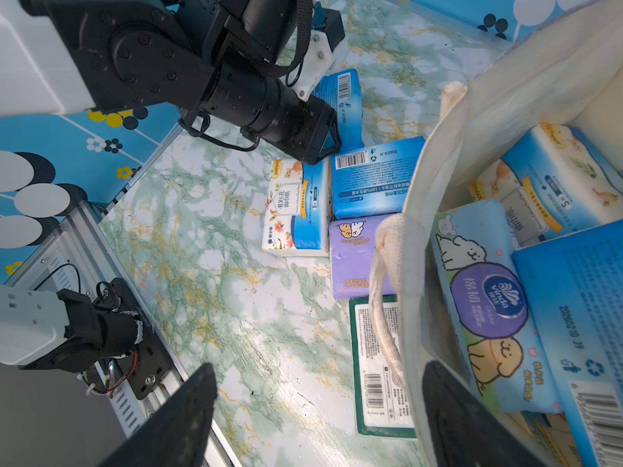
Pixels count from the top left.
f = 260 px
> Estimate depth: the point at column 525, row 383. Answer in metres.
roughly 0.180 meters
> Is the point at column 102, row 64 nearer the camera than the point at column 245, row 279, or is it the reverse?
the point at column 102, row 64
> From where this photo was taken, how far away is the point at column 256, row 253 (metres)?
roughly 0.433 meters
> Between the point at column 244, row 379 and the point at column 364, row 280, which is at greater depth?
the point at column 244, row 379
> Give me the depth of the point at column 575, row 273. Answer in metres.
roughly 0.163 meters
